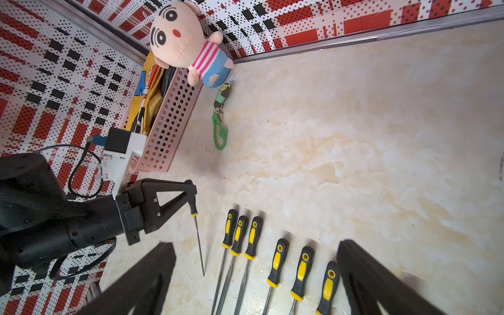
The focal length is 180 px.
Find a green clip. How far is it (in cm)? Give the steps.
Pixel: (216, 116)
Edge pixels: (219, 112), (221, 150)
Apparent size = √((221 - 219)² + (150 - 112)²) = 38 px
Real size ≈ 8.9 cm
Distance from the camera = focal length · real size / apparent size = 180 · 8.9 / 38 = 42.2 cm
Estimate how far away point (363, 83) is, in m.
0.259
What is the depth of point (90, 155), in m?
0.547
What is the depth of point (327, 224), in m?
0.239
